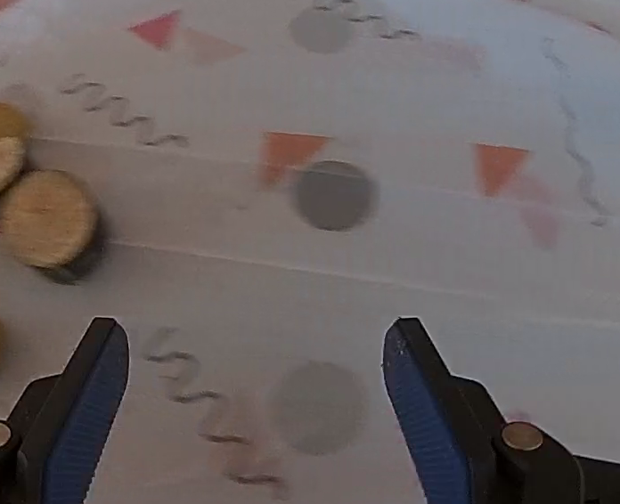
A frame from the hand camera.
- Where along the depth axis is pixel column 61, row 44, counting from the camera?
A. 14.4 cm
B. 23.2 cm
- B
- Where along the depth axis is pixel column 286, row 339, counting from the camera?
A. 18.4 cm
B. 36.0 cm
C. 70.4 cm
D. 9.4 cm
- A
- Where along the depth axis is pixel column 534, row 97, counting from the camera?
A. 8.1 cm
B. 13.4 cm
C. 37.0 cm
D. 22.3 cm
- D
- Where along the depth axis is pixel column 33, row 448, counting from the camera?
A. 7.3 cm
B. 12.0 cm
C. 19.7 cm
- A
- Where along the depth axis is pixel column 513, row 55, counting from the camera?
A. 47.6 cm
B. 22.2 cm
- B
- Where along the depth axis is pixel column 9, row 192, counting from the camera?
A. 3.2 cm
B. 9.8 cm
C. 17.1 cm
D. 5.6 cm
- C
